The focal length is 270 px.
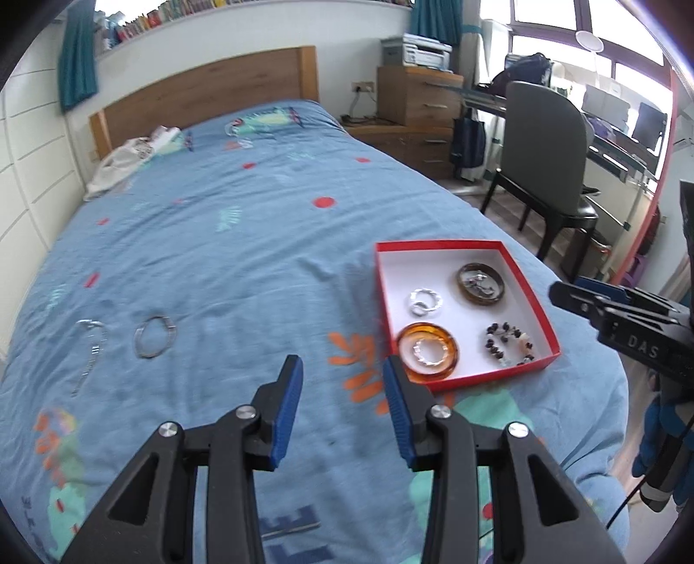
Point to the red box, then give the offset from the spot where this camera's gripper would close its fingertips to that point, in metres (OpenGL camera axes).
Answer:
[438,246], offset (0.138, 0.101, -0.235)

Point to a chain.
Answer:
[95, 350]

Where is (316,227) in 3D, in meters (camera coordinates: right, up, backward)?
(-0.047, 0.113, -0.454)

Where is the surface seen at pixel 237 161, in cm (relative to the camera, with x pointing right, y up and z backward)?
(-35.9, 44.3, -77.3)

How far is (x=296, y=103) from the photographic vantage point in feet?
3.88

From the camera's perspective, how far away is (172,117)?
112.9 cm

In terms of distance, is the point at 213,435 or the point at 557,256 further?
the point at 557,256

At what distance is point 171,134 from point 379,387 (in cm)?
151.9

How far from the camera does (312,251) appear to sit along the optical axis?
408mm

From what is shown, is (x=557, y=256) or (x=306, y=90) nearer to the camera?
(x=557, y=256)

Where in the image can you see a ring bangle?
(154,336)

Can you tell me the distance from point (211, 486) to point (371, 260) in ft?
1.19

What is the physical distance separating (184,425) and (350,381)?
7.45 inches

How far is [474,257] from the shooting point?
37.2 centimetres

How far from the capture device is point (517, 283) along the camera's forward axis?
0.32 metres

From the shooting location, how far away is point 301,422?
0.758ft

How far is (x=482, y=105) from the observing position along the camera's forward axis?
1014mm

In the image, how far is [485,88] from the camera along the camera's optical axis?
97.2 cm

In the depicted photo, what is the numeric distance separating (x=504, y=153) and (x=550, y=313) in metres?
0.89

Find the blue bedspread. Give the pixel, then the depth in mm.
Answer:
(243, 242), 431 mm

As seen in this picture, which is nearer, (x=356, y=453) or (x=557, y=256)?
(x=356, y=453)

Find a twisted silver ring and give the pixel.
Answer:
(427, 301)
